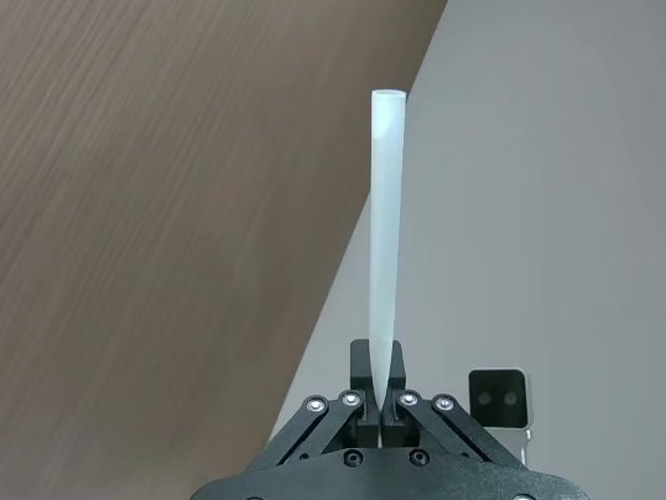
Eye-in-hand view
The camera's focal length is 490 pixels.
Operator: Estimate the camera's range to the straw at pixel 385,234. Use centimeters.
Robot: 14.5
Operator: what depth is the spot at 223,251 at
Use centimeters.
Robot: 53.9
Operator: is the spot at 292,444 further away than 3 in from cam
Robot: Yes.
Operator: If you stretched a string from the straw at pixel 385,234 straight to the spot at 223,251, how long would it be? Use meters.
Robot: 0.417
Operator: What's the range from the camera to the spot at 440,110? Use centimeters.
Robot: 87.0
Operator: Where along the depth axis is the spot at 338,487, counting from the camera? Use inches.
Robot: 4.7
